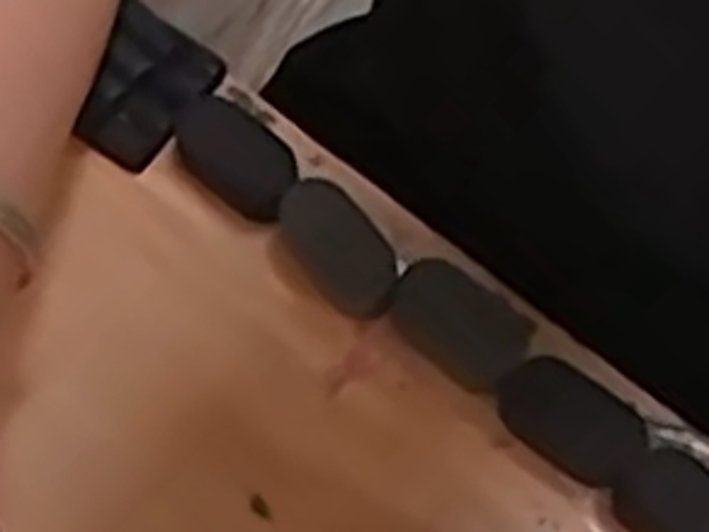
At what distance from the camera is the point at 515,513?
0.37 m

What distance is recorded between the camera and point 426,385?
14.95 inches

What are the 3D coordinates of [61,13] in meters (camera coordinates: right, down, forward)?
(-0.073, -0.063, 0.354)

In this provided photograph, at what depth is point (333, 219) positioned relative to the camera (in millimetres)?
377

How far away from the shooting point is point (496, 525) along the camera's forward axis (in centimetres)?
36.5

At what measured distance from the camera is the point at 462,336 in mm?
366

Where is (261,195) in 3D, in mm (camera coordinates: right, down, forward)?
(-25, -18, 379)

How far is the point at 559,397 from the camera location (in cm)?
36.3

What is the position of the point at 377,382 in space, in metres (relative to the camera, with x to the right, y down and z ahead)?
(0.006, 0.031, 0.379)

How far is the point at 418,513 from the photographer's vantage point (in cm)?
36.5

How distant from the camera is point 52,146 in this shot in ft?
1.15

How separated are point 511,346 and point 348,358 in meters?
0.04

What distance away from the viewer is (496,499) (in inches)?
14.51
